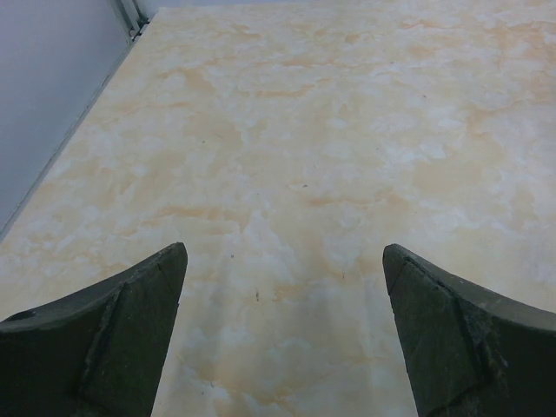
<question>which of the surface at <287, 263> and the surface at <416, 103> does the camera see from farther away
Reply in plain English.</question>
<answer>That's the surface at <416, 103>.</answer>
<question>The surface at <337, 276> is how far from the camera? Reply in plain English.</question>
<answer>Approximately 8.5 inches.</answer>
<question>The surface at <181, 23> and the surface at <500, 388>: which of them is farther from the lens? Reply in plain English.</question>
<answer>The surface at <181, 23>.</answer>
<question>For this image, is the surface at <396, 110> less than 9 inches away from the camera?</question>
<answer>no</answer>
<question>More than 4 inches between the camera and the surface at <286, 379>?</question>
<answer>yes</answer>
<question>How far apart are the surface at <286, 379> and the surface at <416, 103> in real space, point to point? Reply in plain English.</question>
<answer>About 9.7 inches.</answer>
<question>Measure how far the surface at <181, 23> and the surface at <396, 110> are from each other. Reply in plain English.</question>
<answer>Approximately 12.0 inches.</answer>
